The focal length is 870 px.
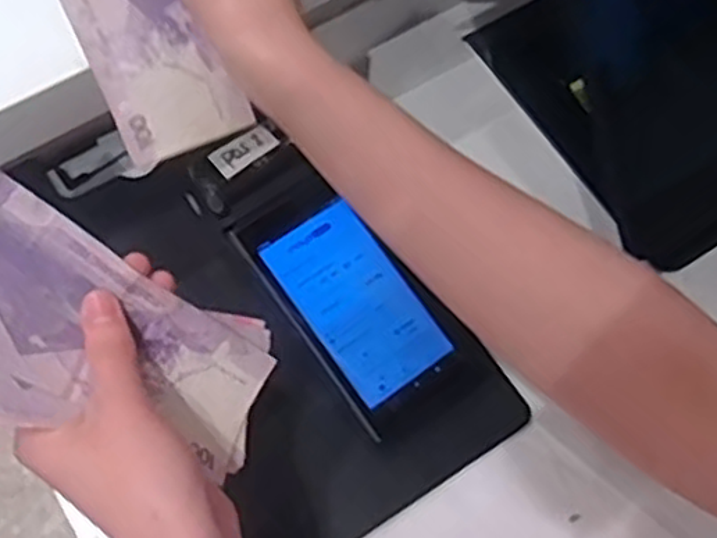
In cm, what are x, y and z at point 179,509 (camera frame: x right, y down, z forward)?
(-6.6, 8.9, 31.8)

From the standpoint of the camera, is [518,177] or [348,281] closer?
[348,281]

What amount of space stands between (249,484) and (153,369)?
0.462 ft

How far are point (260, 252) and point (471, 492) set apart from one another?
0.18 metres

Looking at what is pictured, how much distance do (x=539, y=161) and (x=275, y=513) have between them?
29.2 centimetres

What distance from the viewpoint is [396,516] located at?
491mm

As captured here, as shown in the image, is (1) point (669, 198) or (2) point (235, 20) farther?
(1) point (669, 198)

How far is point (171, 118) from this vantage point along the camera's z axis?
0.40 m

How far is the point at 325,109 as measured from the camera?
365 millimetres

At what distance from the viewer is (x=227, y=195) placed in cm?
51.1

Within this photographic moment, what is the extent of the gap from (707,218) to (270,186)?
289 mm

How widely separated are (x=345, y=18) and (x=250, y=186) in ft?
0.60

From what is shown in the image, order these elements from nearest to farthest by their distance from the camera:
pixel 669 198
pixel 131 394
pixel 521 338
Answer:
pixel 131 394, pixel 521 338, pixel 669 198

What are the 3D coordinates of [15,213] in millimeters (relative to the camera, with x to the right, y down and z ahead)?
(-134, -22, 337)

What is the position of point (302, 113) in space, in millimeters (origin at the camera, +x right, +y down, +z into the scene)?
(-24, -67, 372)

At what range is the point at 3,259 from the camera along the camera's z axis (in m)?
0.34

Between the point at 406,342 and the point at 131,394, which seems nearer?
the point at 131,394

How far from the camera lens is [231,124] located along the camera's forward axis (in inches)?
16.40

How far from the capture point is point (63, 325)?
0.35 metres

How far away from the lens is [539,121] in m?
0.60

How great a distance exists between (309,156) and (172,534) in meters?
0.17

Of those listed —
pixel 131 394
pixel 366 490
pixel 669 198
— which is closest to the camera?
pixel 131 394

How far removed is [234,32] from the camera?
0.37m
